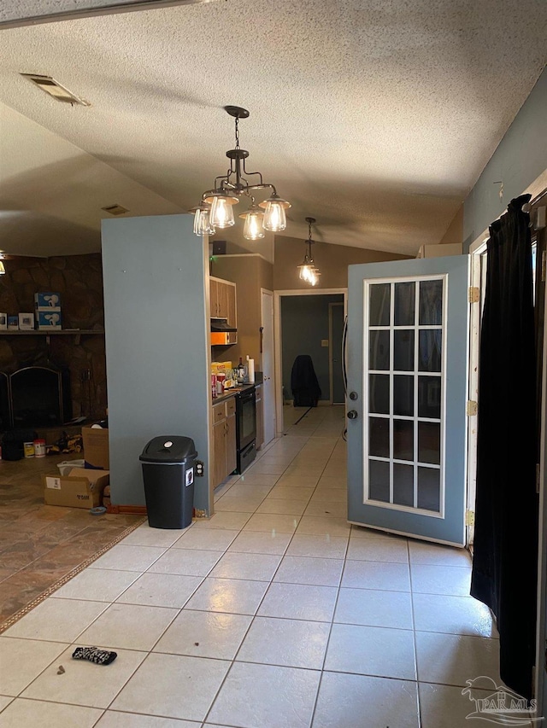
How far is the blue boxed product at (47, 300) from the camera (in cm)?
714.5
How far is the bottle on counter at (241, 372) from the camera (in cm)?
628.9
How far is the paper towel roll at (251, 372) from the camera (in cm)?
634.0
